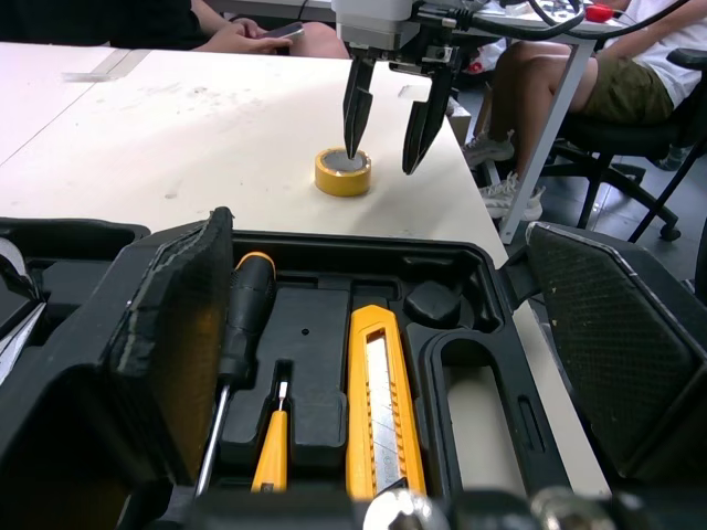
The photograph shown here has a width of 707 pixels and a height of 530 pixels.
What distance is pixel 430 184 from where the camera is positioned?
39.0 cm

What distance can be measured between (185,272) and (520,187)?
50.04 inches

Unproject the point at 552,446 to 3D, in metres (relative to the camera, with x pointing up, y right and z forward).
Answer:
(-0.072, 0.078, 0.168)

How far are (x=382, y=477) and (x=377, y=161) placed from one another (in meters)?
0.32

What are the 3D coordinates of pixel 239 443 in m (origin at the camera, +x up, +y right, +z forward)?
(-0.072, -0.046, 0.173)

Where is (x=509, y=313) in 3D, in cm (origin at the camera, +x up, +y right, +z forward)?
(-2.5, 8.0, 22.2)

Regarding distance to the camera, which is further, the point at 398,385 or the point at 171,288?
the point at 398,385

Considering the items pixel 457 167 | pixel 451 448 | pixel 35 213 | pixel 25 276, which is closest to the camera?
pixel 451 448

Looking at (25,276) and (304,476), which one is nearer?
(304,476)

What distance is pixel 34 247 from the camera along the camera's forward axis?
0.26 meters

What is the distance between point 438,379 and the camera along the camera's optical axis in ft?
0.62

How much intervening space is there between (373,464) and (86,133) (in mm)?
440

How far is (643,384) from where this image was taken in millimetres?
63

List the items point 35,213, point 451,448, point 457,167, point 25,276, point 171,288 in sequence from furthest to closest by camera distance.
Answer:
point 457,167 → point 35,213 → point 25,276 → point 451,448 → point 171,288

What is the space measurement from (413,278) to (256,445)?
13.0 centimetres

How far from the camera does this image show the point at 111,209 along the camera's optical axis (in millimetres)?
334

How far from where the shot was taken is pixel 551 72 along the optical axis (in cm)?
110.2

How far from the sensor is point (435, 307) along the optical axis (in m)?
0.23

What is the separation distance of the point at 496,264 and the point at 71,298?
0.26 meters

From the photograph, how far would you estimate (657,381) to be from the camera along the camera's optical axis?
0.06 meters

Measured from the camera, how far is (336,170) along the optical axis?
35.7 cm

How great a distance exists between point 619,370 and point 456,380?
0.16 meters

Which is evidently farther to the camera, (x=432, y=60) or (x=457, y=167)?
(x=457, y=167)
